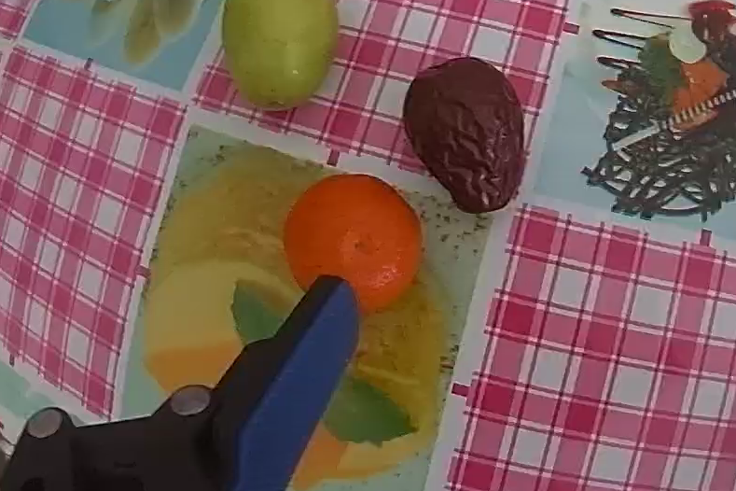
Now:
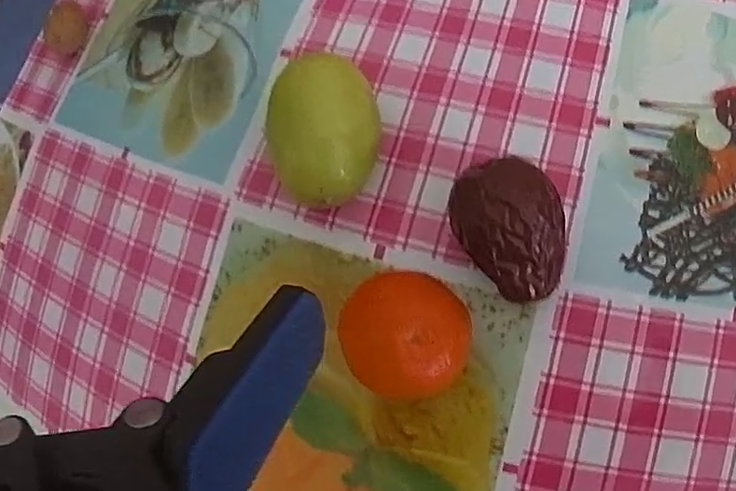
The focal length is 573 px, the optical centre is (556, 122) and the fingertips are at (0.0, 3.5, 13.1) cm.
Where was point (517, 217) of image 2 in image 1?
[471, 119]
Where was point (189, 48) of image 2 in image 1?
out of view
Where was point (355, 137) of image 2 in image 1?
[310, 36]
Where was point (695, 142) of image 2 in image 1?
[668, 54]
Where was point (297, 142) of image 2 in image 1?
[252, 43]
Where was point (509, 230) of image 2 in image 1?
[462, 132]
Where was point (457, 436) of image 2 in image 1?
[406, 353]
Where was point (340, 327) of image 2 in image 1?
[285, 233]
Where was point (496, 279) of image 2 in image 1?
[449, 186]
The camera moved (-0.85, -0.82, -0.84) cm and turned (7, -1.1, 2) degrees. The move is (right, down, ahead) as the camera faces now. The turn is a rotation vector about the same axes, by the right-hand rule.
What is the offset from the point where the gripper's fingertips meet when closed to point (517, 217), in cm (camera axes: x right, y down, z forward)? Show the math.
In image 1: (471, 119)
Lens distortion: small
Corrected for the turn = (471, 119) rotated by (-7, 1.1, -2) degrees = (483, 192)
Shift in x = 483 - 517 = -34 px
Pixels from centre = 483 - 556 = -73 px
Depth = (focal length * move right - pixels from centre * move ahead) / shift = (573 * (-0.85) - (-73) * (-0.84)) / (-34) = (-487.05 - 61.32) / (-34) = -548.37 / (-34) = 16.1 cm
Right of the camera = (x - centre x) * depth / focal length = (517 - 556) * 16.1 / 573 = -1.1 cm
Down from the camera = (y - centre y) * depth / focal length = (217 - 122) * 16.1 / 573 = 2.7 cm
Offset = (right, down, depth) - fingertips = (-1.1, 2.7, 16.1) - (0.0, 3.5, 13.1) = (-1.1, -0.8, 3.0) cm
Between the fingers? no
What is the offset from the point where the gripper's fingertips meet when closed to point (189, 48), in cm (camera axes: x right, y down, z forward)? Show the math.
In image 1: out of view, so can't triangulate
Depth ~ 20.8 cm
Right of the camera ~ -15.7 cm
Down from the camera ~ -3.2 cm
Offset = (right, down, depth) - fingertips = (-15.7, -3.2, 20.8) - (0.0, 3.5, 13.1) = (-15.7, -6.7, 7.7) cm
Between the fingers? no
